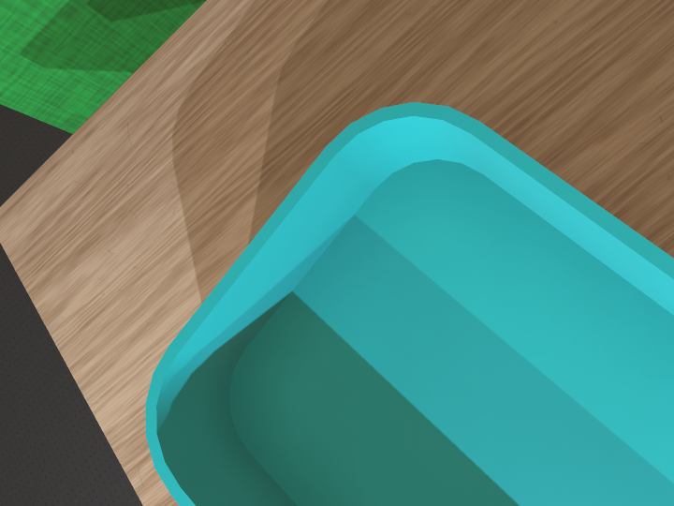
Need depth of the bin seen at (426, 339) from the camera.
A: 14 centimetres
B: 30 centimetres
C: 6 centimetres
B
I want to know how far the bin seen at (426, 339) is from the spot at (565, 35).
A: 38 centimetres
B: 82 centimetres
C: 178 centimetres
D: 17 centimetres
D
What's the range from the camera to the spot at (288, 234)?
A: 16 centimetres
B: 27 centimetres
B
How far is the spot at (444, 37) from where the picture was taken?
A: 15 centimetres
B: 3 centimetres
C: 7 centimetres
D: 32 centimetres
D
Say which is nearer to the lens: the spot at (249, 73) or the spot at (565, 35).
A: the spot at (565, 35)
B: the spot at (249, 73)
A
Along the viewing direction, how far away is the spot at (277, 96)?
A: 34 centimetres
B: 10 centimetres
C: 19 centimetres
A
